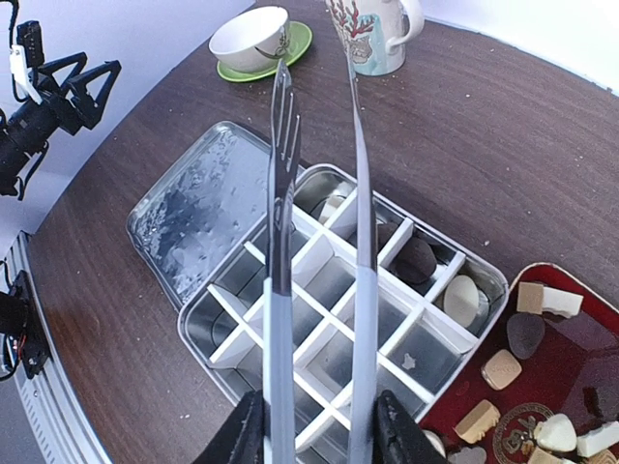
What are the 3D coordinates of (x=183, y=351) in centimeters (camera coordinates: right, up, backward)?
(-12.6, -11.8, -28.4)

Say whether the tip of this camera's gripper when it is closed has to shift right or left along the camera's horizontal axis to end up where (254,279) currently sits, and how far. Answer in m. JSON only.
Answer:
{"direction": "left", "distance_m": 0.053}

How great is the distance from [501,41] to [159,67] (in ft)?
2.01

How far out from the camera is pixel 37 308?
373mm

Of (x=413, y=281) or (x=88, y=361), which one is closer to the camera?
(x=413, y=281)

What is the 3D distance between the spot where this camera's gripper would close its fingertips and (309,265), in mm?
158

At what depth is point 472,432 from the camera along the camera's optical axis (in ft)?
0.58

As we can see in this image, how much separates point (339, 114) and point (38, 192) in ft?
1.81

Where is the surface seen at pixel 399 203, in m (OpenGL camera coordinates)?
(0.078, 0.023, -0.291)

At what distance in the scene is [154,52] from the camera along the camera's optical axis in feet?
1.74

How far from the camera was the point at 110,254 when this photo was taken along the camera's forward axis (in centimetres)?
36.7

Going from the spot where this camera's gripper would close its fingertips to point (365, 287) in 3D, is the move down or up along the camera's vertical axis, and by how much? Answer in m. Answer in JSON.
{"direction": "up", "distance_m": 0.038}

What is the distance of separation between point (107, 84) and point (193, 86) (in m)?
0.17

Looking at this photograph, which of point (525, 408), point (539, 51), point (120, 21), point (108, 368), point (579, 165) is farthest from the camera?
point (120, 21)

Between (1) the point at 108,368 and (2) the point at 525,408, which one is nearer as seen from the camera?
(2) the point at 525,408

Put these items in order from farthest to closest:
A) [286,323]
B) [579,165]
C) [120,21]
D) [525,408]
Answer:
[120,21] → [579,165] → [525,408] → [286,323]

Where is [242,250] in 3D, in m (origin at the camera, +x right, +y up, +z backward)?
(-0.057, -0.017, -0.257)

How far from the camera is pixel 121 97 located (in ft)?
1.71

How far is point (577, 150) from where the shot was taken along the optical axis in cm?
26.0

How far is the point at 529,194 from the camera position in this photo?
0.847 feet

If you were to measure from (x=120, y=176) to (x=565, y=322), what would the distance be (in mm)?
564

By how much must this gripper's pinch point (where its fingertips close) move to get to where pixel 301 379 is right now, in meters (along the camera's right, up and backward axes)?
(-0.010, -0.044, -0.108)

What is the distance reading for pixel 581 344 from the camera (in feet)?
0.63

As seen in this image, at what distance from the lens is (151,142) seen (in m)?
0.44

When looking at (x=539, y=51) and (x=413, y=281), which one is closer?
(x=413, y=281)

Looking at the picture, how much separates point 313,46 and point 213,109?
0.17 m

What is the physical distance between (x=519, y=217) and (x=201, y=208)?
32.3cm
